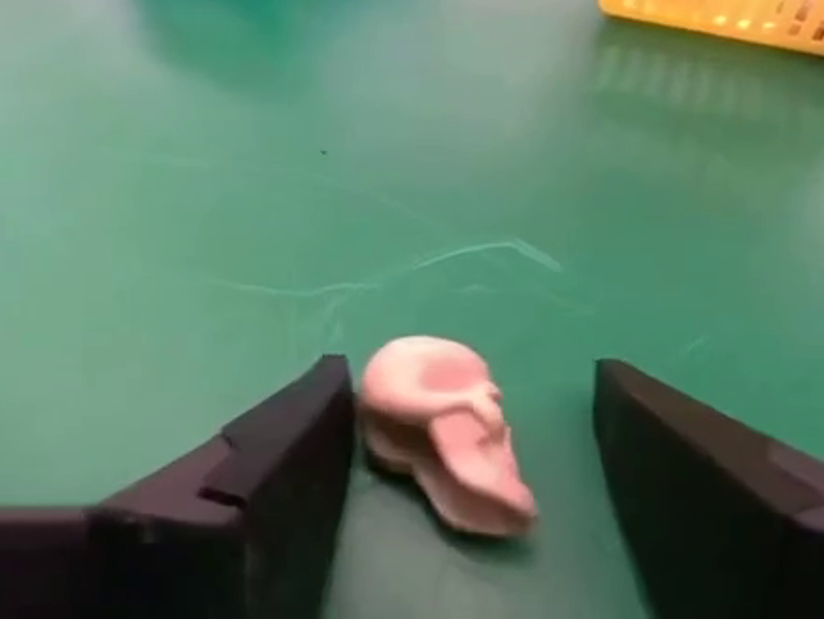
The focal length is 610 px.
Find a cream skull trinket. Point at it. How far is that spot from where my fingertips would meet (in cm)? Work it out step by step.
Where the fingertips would meet: at (479, 386), depth ≈ 10.9 cm
Cream skull trinket: at (444, 433), depth ≈ 8.9 cm
Forward = object depth − fingertip depth = 8.9 − 10.9 = -2.0 cm
Right of the fingertips ≈ -0.7 cm
Down from the fingertips ≈ 0.3 cm
Straight-line distance = √(forward² + right² + down²) = √((-2.0)² + (-0.7)² + 0.3²) = 2.1 cm
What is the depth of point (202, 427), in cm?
10.2
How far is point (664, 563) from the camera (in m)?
0.080
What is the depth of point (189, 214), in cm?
13.2
